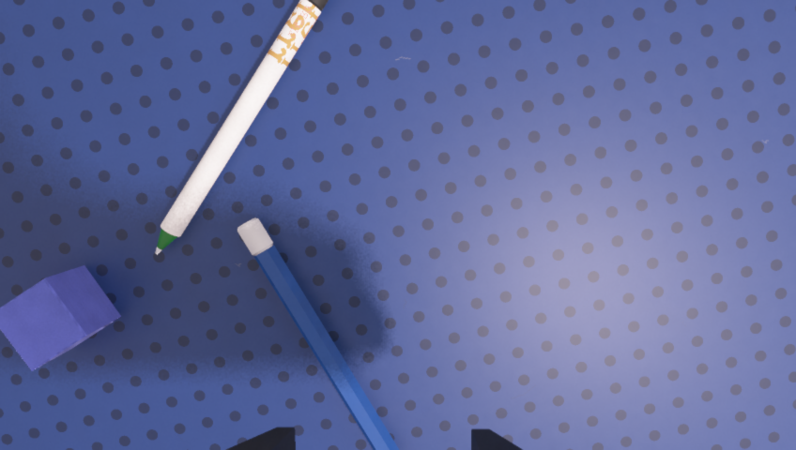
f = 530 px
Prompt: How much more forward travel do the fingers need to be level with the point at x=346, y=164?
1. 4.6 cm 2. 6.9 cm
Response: 2

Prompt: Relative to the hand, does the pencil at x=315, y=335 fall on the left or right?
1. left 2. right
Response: 1

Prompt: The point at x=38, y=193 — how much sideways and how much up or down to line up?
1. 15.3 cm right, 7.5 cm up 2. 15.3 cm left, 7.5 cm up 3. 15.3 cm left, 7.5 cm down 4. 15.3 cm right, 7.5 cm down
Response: 2

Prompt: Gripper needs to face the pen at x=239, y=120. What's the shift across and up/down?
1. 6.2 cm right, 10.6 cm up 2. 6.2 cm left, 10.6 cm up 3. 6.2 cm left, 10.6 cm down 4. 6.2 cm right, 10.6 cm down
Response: 2

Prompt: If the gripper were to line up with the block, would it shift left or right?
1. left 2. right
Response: 1

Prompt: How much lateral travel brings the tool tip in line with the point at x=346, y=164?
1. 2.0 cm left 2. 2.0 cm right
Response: 1

